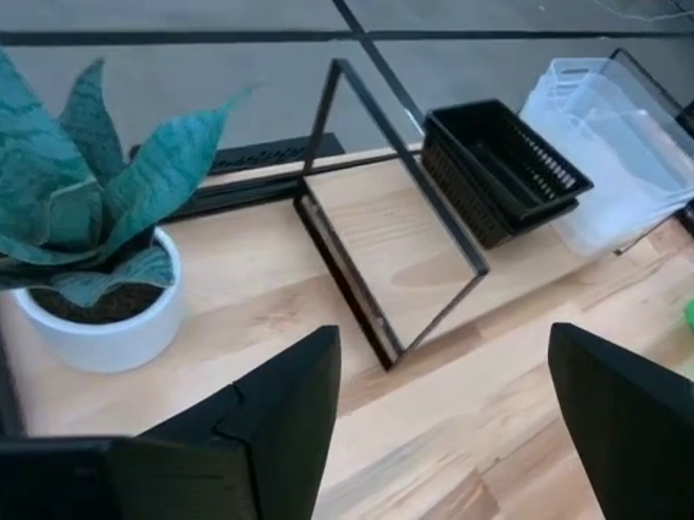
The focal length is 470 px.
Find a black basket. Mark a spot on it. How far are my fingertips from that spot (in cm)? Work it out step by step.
Where the fingertips would meet: pixel (445, 346), depth: about 11.0 cm
Black basket: pixel (499, 197), depth: about 44.2 cm
Ahead = object depth - fingertip depth = 44.2 - 11.0 = 33.2 cm
Right of the fingertips: about 8.2 cm
Down from the fingertips: about -8.3 cm
Total distance = sqrt(ahead^2 + right^2 + down^2) = sqrt(33.2^2 + 8.2^2 + (-8.3)^2) = 35.2 cm
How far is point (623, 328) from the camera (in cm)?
58.3
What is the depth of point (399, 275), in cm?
43.9
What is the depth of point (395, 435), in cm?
40.5
